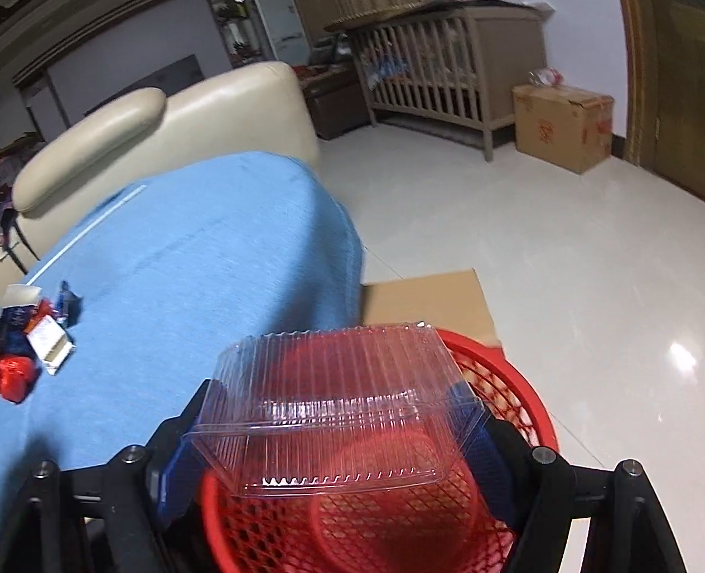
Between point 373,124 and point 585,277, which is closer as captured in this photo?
point 585,277

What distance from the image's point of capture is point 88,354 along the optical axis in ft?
0.892

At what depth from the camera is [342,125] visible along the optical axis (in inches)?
99.15

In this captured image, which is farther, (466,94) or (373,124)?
(373,124)

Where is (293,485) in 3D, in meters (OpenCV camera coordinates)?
(-0.018, 0.062, 0.093)

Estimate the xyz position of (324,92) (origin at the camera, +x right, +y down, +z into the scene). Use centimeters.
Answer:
(-19.7, -147.8, 232.4)

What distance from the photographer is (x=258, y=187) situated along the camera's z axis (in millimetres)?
459

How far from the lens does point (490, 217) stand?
1.312 meters

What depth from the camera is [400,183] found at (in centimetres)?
170.2

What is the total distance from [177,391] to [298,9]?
4.803m

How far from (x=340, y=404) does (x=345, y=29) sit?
251.7 centimetres

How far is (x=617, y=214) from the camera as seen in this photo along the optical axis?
1135mm

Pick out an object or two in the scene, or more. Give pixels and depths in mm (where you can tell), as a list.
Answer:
- wooden crib (444, 59): 1514 mm
- clear plastic clamshell container (338, 410)
- flat cardboard sheet (428, 299): 457 mm
- red mesh basket (383, 555)
- carton (561, 126): 1347 mm

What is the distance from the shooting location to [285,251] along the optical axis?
0.309m

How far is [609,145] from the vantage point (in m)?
1.435

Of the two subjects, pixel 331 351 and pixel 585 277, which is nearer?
pixel 331 351

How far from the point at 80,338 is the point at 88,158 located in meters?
0.622

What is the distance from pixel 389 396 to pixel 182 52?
4923 mm
